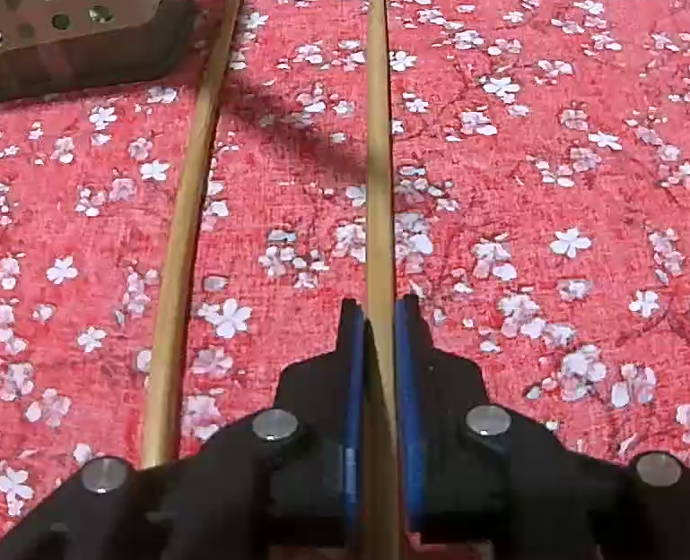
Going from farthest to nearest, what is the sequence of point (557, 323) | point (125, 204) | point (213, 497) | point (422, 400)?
point (125, 204)
point (557, 323)
point (422, 400)
point (213, 497)

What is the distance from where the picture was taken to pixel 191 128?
0.580ft

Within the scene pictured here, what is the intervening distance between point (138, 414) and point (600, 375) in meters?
0.112

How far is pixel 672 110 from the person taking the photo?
0.163m

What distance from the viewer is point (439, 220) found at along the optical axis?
149mm

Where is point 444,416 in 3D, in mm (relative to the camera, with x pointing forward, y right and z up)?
(87, 16, -22)

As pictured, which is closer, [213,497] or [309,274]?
[213,497]

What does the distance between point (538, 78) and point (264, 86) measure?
9.8cm

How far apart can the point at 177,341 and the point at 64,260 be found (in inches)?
1.98

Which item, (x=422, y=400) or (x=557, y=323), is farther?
(x=557, y=323)

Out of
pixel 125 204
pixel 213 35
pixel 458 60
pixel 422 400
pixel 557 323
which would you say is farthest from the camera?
pixel 213 35

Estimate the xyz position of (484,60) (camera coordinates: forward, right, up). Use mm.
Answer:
(184, 50, 79)

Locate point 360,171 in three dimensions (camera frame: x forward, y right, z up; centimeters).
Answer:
(16.1, 0.4, 3.2)

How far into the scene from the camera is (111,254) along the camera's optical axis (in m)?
0.153

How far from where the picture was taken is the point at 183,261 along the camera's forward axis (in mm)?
149

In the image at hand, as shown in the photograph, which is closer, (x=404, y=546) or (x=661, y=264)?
(x=404, y=546)

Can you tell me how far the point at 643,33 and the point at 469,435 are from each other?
0.193 meters

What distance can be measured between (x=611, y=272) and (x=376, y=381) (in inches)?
2.72

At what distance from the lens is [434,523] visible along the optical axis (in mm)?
73

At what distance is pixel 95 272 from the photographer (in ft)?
0.494

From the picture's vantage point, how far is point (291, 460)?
8.0 cm

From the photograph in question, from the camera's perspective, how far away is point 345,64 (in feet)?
0.616
